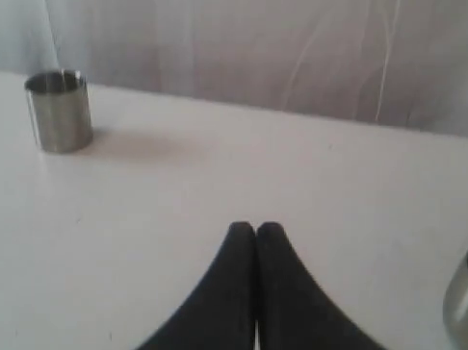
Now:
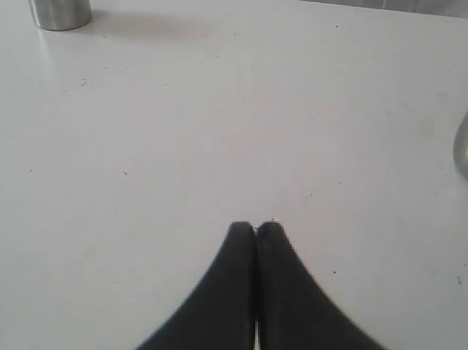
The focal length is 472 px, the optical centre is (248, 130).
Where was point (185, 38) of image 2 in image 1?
[182, 161]
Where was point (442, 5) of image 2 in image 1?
[433, 120]
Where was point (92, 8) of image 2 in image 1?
[94, 126]
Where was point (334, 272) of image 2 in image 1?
out of view
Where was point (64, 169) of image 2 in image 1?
[50, 329]
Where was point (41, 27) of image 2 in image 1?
[43, 149]
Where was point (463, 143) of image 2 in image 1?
[451, 307]
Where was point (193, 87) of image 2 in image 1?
[186, 221]
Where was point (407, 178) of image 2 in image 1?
[397, 340]
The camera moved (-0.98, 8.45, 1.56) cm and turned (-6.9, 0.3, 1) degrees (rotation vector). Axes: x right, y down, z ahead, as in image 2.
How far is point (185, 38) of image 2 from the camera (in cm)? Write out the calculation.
Match in image 1: (182, 161)
Lens distortion: small
With the camera's turn undone = (182, 161) rotated by (6.9, -0.3, -1) degrees = (180, 105)
Shift in y = 105 - 38 = 67 px
Pixels from centre = 105 - 130 = -25 px
Depth = (focal length · move down - pixels from centre · move ahead) / shift = (472 · 8.45 - (-25) · 1.56) / 67 = (3988.4 - (-39)) / 67 = 4027.4 / 67 = 60.1 cm
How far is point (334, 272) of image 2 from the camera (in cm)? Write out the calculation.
Match in image 1: out of view, so can't triangulate
Estimated depth ≈ 32.1 cm
